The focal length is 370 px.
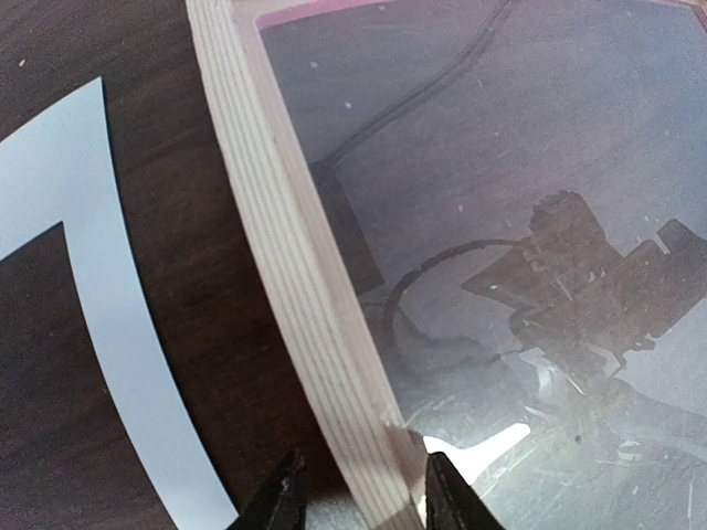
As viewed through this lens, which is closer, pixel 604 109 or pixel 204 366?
pixel 204 366

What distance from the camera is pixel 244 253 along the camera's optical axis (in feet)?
0.34

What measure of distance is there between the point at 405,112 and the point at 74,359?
0.14m

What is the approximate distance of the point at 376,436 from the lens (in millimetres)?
85

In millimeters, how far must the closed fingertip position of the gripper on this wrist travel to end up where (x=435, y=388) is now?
31

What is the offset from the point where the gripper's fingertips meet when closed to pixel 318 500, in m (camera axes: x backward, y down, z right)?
(-0.007, 0.016, -0.015)

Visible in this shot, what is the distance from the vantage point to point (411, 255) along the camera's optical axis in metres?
0.11

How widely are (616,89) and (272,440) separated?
7.50 inches

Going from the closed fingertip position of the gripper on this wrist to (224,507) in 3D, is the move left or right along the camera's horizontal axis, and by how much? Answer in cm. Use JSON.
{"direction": "left", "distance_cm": 4.5}

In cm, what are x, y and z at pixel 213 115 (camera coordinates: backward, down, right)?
(-9.4, -4.6, -4.3)

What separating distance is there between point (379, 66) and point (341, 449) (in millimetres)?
117

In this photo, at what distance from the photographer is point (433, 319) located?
0.11 meters

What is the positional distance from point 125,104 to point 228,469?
12.7 cm

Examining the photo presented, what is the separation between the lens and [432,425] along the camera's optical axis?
0.10 metres

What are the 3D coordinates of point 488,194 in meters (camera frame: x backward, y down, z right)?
(-0.111, -0.026, 0.040)

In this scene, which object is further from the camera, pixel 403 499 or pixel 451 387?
pixel 451 387

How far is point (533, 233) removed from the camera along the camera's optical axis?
0.366 feet

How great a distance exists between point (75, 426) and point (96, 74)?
12.8cm

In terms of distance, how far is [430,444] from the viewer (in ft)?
0.34

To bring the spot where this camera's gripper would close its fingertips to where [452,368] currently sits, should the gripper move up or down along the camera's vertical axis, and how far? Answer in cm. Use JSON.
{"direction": "up", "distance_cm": 2.6}

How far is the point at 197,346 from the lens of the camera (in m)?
0.10

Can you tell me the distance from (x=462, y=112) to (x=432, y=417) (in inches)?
3.88

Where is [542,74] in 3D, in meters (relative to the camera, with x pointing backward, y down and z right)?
(-0.118, -0.078, 0.070)

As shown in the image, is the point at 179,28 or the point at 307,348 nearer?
the point at 307,348

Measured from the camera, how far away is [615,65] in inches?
4.87
